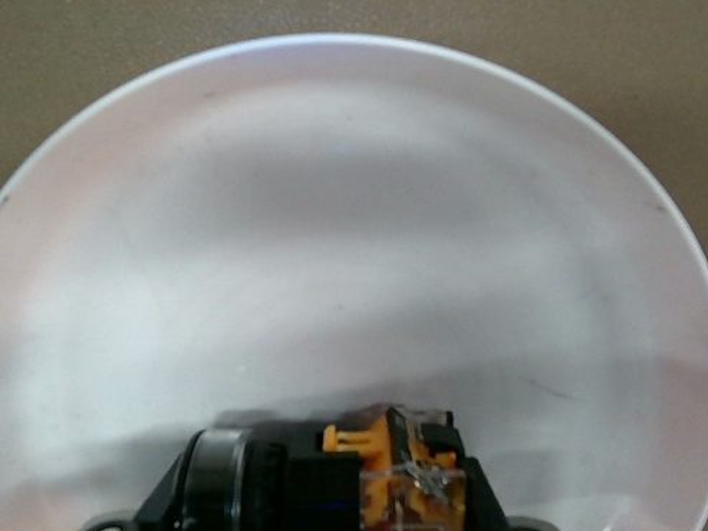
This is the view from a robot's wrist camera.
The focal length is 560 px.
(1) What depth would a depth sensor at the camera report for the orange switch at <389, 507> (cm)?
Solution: 12.1 centimeters
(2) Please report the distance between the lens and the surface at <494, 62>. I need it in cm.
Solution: 12.7 centimeters
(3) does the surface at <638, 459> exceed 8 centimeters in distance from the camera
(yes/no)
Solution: yes
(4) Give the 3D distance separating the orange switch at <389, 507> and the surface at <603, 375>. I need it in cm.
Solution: 6.6 centimeters
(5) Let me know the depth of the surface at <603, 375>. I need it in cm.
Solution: 14.1 centimeters
